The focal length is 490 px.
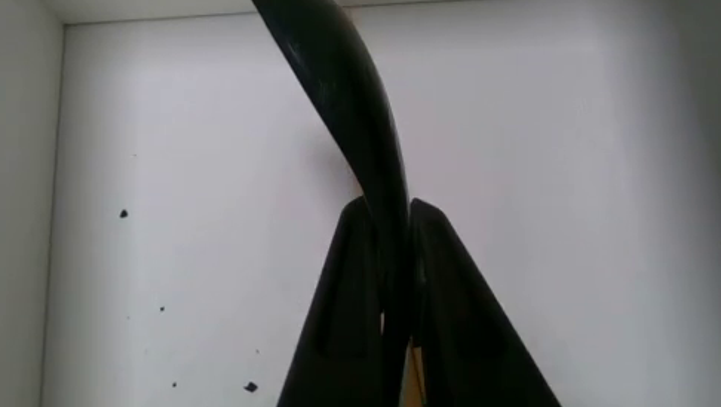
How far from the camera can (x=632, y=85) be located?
0.176 meters

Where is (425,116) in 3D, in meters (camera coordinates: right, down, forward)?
(0.023, -0.031, 0.177)

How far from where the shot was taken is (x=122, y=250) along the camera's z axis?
6.94 inches

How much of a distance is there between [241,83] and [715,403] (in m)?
0.195

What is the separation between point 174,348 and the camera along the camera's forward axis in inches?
6.48

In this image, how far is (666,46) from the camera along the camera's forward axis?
179 millimetres

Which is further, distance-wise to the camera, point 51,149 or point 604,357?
point 51,149

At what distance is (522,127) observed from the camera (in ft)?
0.573

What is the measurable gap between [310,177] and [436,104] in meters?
0.053

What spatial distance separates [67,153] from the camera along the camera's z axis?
18.8 cm

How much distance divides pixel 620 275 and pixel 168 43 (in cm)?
18.9

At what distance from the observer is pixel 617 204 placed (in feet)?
0.545

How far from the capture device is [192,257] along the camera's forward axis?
17.2 centimetres

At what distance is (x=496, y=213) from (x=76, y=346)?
6.15 inches

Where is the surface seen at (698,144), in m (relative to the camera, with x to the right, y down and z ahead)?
(0.119, -0.021, 0.170)

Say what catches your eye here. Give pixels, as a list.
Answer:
- black spoon [331, 92]
